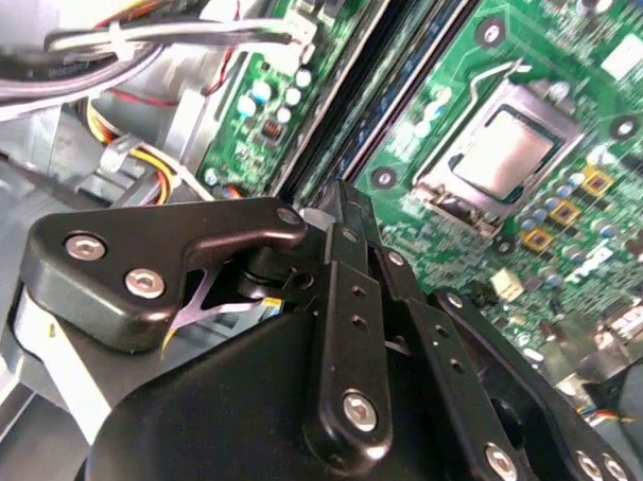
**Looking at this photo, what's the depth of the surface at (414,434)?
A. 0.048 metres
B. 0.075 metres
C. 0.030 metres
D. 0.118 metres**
B

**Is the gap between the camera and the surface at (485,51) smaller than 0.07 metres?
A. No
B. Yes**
A

